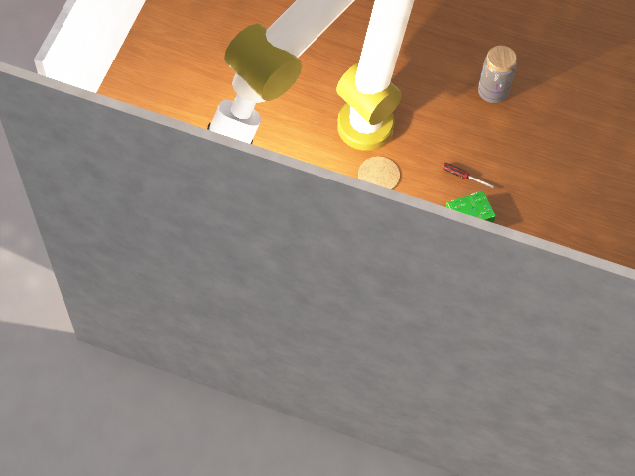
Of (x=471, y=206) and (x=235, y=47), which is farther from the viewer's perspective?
(x=471, y=206)

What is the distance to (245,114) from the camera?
8.506 ft

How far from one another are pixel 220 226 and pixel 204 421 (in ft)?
3.361

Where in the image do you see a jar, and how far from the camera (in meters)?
(497,73), 3.066 meters

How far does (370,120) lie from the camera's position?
2.978 metres

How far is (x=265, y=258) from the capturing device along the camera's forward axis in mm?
2835

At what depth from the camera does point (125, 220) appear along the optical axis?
2924mm

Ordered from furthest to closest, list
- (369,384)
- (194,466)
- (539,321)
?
(194,466), (369,384), (539,321)

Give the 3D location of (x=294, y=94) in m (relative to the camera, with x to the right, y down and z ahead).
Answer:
(-0.056, -0.346, 3.175)

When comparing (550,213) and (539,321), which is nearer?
(539,321)

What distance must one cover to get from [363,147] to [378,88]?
0.198 metres

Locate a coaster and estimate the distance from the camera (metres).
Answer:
(379, 172), 3.078 metres

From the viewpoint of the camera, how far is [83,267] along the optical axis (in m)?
3.251

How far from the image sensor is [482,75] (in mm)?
3121

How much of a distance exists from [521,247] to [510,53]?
2.643ft

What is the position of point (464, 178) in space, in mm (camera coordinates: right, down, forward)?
(344, -140, 3070)

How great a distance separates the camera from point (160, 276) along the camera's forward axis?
312.8cm

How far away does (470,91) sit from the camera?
3.193m

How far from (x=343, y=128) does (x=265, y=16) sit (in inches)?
15.68
